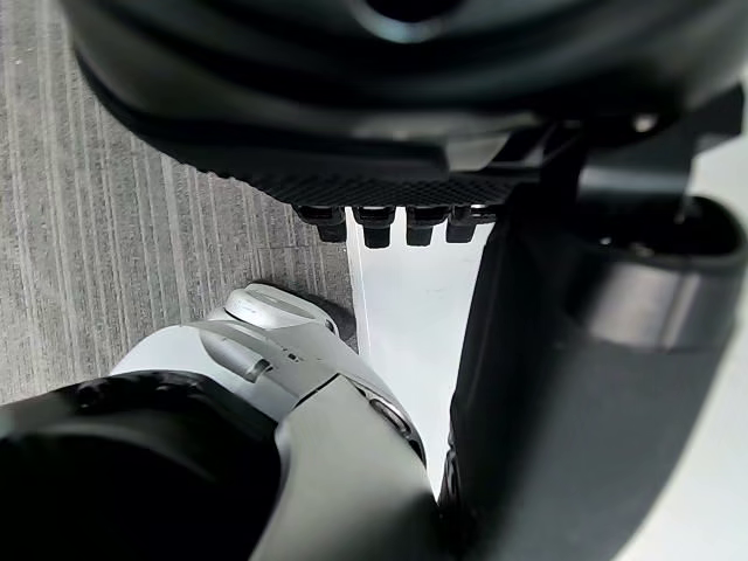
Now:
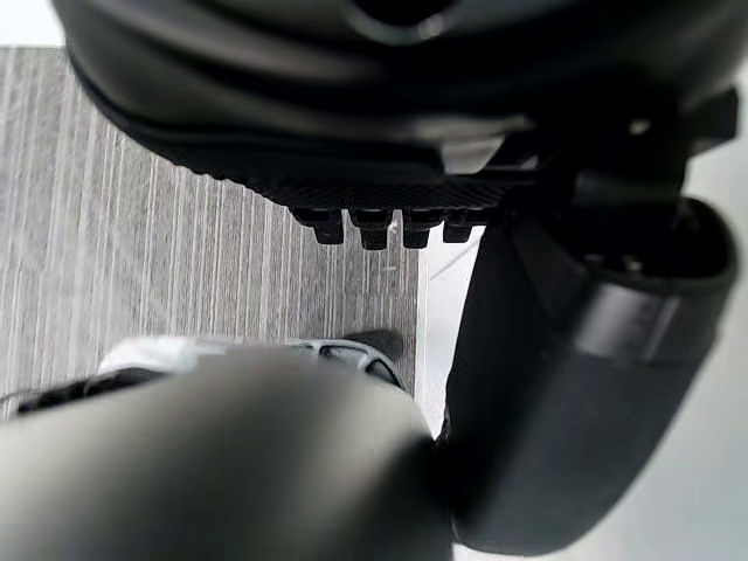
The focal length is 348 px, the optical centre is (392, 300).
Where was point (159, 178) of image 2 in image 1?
[22, 136]
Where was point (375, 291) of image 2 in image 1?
[302, 245]
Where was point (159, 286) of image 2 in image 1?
[43, 264]
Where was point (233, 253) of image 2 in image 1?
[131, 216]
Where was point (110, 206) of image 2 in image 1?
out of view
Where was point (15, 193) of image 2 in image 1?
out of view
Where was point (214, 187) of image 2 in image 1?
[94, 143]
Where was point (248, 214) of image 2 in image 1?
[142, 171]
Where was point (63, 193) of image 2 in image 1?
out of view
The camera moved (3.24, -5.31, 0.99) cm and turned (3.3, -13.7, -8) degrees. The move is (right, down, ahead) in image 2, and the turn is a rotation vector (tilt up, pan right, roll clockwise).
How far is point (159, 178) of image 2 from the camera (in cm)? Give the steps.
Match in image 1: (22, 136)
Lens distortion: too large to triangulate
Depth ≈ 55.8 cm
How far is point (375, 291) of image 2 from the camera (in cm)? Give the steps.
Match in image 1: (302, 245)
Lens distortion: small
Corrected for the turn = (302, 245) rotated by (-3.3, 13.7, 8) degrees = (394, 261)
Shift in y = 261 − 291 = -30 px
Pixels from centre = 261 − 300 = -39 px
Depth = (focal length × move down − pixels from centre × move ahead) / shift = (348 × (-5.31) − (-39) × 0.99) / (-30) = (-1847.88 − (-38.61)) / (-30) = -1809.27 / (-30) = 60.3 cm
